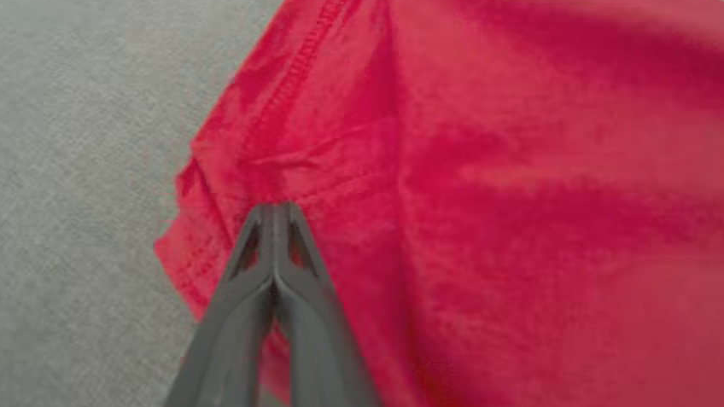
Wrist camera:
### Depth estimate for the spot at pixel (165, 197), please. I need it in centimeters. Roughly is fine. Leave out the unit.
14

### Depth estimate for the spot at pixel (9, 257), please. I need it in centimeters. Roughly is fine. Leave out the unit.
13

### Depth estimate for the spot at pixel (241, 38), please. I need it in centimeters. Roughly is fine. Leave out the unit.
18

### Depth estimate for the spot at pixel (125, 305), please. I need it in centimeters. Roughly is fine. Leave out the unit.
12

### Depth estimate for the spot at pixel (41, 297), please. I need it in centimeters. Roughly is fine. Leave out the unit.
12

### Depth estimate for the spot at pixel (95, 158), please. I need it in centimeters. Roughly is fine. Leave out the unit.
15

